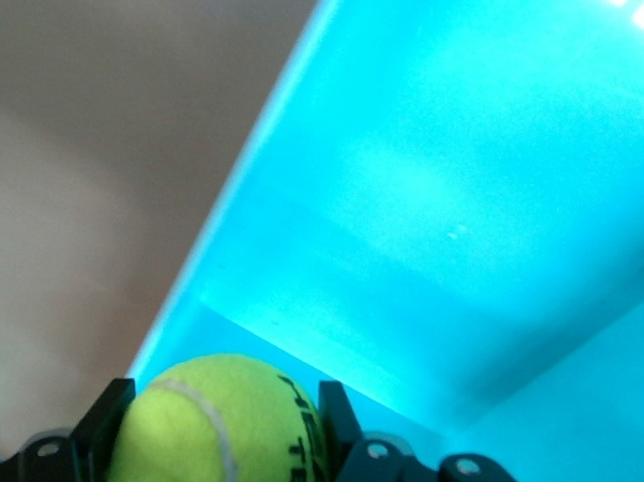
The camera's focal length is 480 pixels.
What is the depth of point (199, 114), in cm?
27.8
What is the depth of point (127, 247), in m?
0.34
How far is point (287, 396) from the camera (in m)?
0.14
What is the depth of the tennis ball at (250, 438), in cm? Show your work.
Real span ≈ 5.6 cm
Endpoints: (118, 438), (323, 438)
Span in the image = 323 − 118 = 205 px
Distance from the camera = focal length × real span / span in the image = 480 × 5.6 / 205 = 13.1 cm
